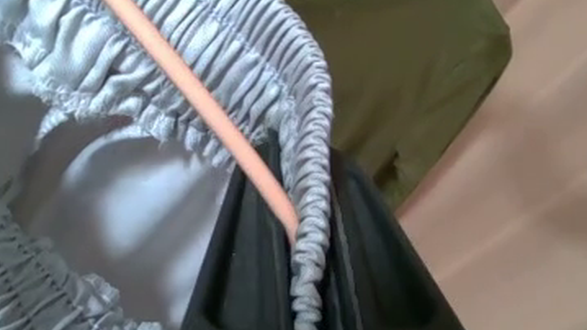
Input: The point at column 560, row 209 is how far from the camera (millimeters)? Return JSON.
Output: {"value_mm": 641}
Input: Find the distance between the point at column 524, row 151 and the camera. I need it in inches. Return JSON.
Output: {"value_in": 25.2}
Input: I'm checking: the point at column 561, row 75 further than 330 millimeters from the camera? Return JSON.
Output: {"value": true}
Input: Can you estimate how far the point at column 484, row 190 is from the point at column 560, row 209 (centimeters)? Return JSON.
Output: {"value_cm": 8.7}
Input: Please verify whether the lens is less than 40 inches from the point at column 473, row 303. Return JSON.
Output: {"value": true}
